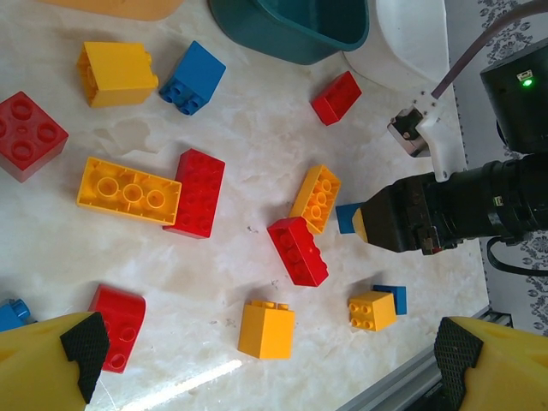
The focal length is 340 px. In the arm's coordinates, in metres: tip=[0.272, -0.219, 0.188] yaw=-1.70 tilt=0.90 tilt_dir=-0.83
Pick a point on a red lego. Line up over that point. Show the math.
Red lego: at (32, 139)
Where the gripper would land: (113, 296)
Gap right in the picture: about -0.055 m
Gap up in the picture: about 0.086 m
Picture right, in the arm's axes = (cos(yaw), sin(yaw)) = (cos(-1.70), sin(-1.70)) = (-0.129, -0.992)
Picture up, in the arm's axes = (-sin(yaw), cos(yaw)) = (0.992, -0.129)
Move = gap right * picture right + gap up * picture up = -0.055 * (-0.129, -0.992) + 0.086 * (0.992, -0.129) = (0.092, 0.043) m
Goal = tip + move = (0.272, -0.219) + (0.092, 0.043) = (0.364, -0.176) m
Length of the move = sqrt(0.092^2 + 0.043^2) = 0.102 m
Lined up before the move (within 0.02 m)? 0.102 >= 0.02, so no
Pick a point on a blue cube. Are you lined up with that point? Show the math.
Blue cube: at (189, 89)
Where the gripper would land: (113, 296)
Gap right in the picture: about 0.035 m
Gap up in the picture: about 0.150 m
Picture right, in the arm's axes = (cos(yaw), sin(yaw)) = (cos(-1.70), sin(-1.70)) = (-0.129, -0.992)
Picture up, in the arm's axes = (-sin(yaw), cos(yaw)) = (0.992, -0.129)
Move = gap right * picture right + gap up * picture up = 0.035 * (-0.129, -0.992) + 0.150 * (0.992, -0.129) = (0.144, -0.054) m
Goal = tip + move = (0.272, -0.219) + (0.144, -0.054) = (0.416, -0.273) m
Length of the move = sqrt(0.144^2 + (-0.054)^2) = 0.154 m
Lined up (within 0.02 m)? 0.154 >= 0.02, so no
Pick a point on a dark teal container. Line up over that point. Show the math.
Dark teal container: at (301, 32)
Where the gripper would land: (113, 296)
Gap right in the picture: about 0.113 m
Gap up in the picture: about 0.214 m
Picture right, in the arm's axes = (cos(yaw), sin(yaw)) = (cos(-1.70), sin(-1.70)) = (-0.129, -0.992)
Picture up, in the arm's axes = (-sin(yaw), cos(yaw)) = (0.992, -0.129)
Move = gap right * picture right + gap up * picture up = 0.113 * (-0.129, -0.992) + 0.214 * (0.992, -0.129) = (0.198, -0.140) m
Goal = tip + move = (0.272, -0.219) + (0.198, -0.140) = (0.470, -0.359) m
Length of the move = sqrt(0.198^2 + (-0.140)^2) = 0.242 m
Lined up before the move (within 0.02 m)? 0.242 >= 0.02, so no
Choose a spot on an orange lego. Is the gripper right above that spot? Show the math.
Orange lego: at (372, 308)
Where the gripper would land: (113, 296)
Gap right in the picture: about 0.247 m
Gap up in the picture: about -0.020 m
Picture right, in the arm's axes = (cos(yaw), sin(yaw)) = (cos(-1.70), sin(-1.70)) = (-0.129, -0.992)
Picture up, in the arm's axes = (-sin(yaw), cos(yaw)) = (0.992, -0.129)
Move = gap right * picture right + gap up * picture up = 0.247 * (-0.129, -0.992) + (-0.020) * (0.992, -0.129) = (-0.052, -0.242) m
Goal = tip + move = (0.272, -0.219) + (-0.052, -0.242) = (0.220, -0.461) m
Length of the move = sqrt((-0.052)^2 + (-0.242)^2) = 0.248 m
Lined up (within 0.02 m)? 0.248 >= 0.02, so no
